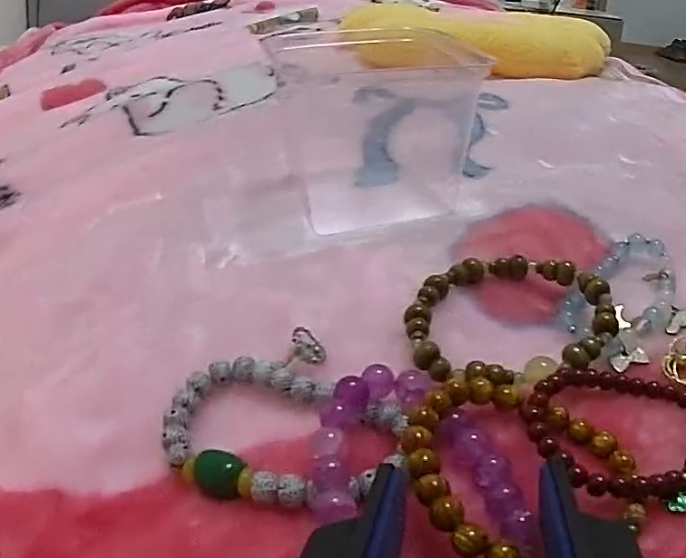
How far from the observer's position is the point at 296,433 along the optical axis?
5.96 inches

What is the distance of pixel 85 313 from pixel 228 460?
0.348 ft

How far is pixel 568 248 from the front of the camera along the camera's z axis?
21.7 cm

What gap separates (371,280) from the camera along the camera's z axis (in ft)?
0.679

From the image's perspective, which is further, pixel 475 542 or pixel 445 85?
pixel 445 85

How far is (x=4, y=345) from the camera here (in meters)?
0.197

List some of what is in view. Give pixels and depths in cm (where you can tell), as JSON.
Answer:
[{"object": "pink cartoon-print fleece blanket", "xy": [30, 280], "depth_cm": 23.6}, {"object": "olive-brown wooden bead bracelet", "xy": [426, 308]}, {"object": "dark red bead bracelet", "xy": [612, 386]}, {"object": "clear plastic container", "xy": [386, 136]}, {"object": "translucent purple bead bracelet", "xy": [330, 452]}, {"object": "brown tiger-eye bead bracelet", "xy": [435, 490]}]

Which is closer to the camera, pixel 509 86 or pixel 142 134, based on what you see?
pixel 142 134

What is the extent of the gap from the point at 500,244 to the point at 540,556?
143 mm

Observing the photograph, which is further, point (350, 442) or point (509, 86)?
point (509, 86)

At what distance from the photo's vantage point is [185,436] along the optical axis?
15.1 centimetres

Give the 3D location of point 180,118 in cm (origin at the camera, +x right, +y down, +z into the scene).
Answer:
(-13.5, -12.8, 42.4)

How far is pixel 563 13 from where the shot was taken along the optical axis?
5.235ft

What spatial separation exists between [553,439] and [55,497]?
0.143 meters

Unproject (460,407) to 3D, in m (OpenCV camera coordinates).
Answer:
(0.032, 0.036, 0.150)

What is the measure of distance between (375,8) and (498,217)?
49.7 centimetres

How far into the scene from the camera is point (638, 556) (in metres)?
0.071

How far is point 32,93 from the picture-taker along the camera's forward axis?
620 mm
